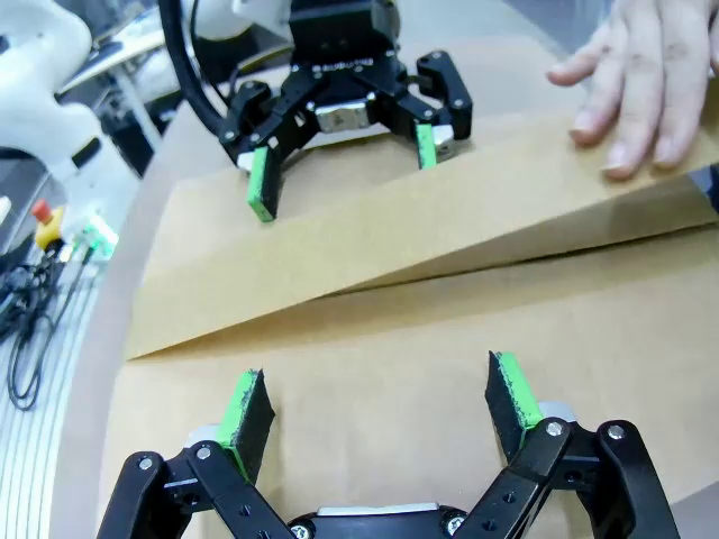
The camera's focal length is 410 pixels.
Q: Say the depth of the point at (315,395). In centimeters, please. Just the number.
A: 15.7
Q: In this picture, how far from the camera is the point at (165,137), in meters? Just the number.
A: 0.545
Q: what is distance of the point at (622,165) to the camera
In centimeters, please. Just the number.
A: 13.7
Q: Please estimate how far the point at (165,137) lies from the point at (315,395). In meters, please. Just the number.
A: 0.541
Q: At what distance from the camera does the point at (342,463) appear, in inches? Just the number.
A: 5.5
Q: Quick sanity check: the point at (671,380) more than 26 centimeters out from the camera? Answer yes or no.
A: no
